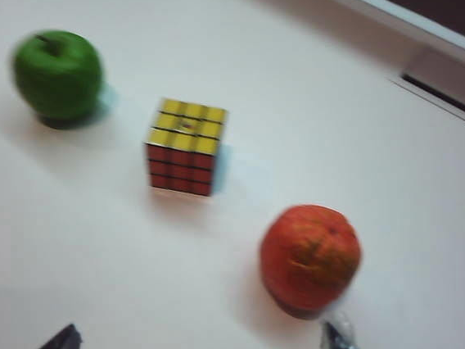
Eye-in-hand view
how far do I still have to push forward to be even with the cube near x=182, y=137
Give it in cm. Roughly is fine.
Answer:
roughly 23 cm
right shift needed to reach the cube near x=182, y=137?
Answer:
no
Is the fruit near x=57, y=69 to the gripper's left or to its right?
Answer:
left
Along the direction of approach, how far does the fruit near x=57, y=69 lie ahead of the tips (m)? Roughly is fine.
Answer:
roughly 0.29 m
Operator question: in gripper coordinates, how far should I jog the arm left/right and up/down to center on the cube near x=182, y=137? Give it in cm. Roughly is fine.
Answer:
left by 4 cm and down by 5 cm
